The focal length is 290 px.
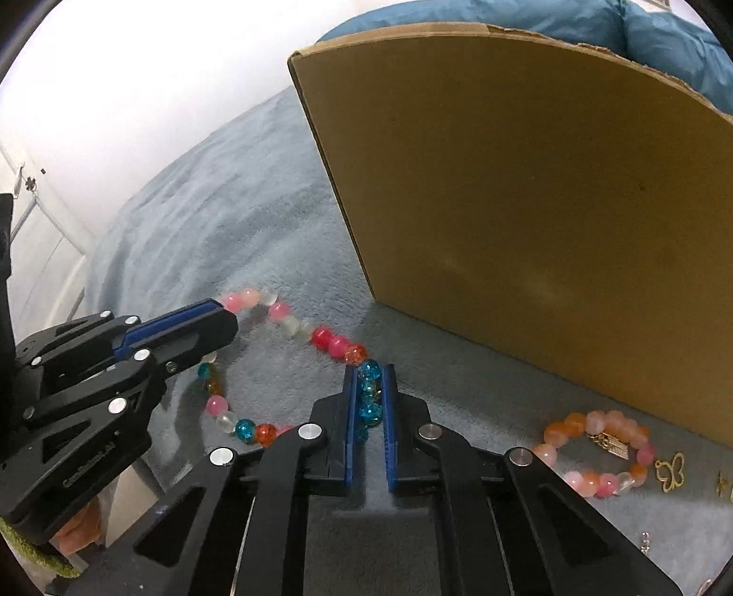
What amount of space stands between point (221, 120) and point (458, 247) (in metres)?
1.507

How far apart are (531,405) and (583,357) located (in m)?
0.029

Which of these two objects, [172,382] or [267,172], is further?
[267,172]

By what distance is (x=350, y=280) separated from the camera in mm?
151

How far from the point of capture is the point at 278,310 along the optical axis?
146 millimetres

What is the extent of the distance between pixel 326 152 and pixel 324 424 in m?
0.081

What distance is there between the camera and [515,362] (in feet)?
0.343

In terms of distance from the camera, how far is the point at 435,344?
11.9 cm

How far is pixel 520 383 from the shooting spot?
9.9 centimetres

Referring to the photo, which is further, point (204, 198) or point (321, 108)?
point (204, 198)

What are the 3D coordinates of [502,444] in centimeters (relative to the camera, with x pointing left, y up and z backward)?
(-5.0, -5.3, -8.8)

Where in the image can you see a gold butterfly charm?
(670,472)

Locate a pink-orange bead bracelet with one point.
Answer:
[574, 422]

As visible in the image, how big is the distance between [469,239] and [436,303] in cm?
4.0

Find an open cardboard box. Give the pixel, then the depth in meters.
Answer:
(531, 207), 0.052 meters

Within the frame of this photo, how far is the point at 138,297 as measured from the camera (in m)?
0.182

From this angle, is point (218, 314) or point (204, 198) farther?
point (204, 198)

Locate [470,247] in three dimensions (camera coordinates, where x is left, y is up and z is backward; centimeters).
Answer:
(-2.8, 1.4, -7.4)

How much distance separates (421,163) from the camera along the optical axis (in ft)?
0.201

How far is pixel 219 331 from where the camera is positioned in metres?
0.119
